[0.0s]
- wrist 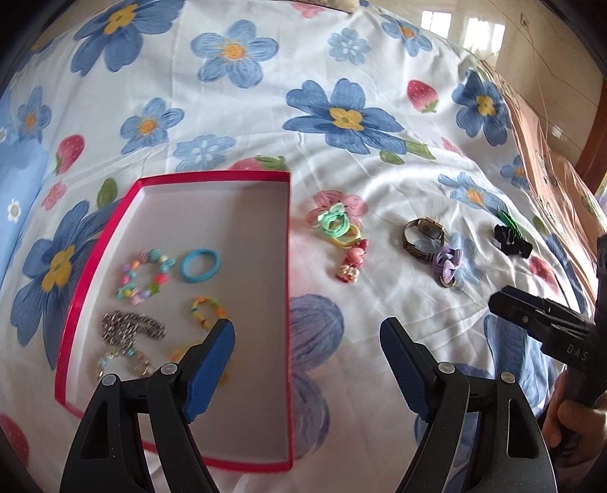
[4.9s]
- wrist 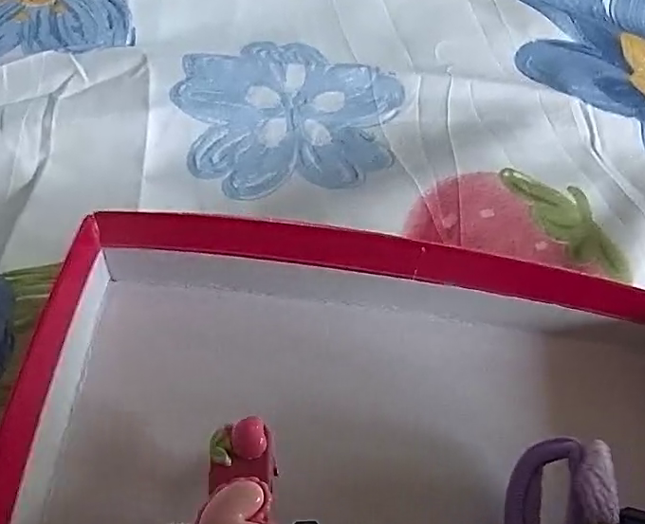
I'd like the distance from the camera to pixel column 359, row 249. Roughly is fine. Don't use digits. Seven inches
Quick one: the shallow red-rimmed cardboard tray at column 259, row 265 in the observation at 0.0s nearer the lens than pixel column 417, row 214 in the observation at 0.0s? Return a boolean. True
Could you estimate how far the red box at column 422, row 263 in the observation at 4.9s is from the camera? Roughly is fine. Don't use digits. Seven inches
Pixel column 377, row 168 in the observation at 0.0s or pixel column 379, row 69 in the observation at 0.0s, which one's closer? Pixel column 377, row 168 in the observation at 0.0s
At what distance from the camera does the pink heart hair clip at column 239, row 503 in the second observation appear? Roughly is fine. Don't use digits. Five inches
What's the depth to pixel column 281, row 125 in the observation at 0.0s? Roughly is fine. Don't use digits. Sixteen inches
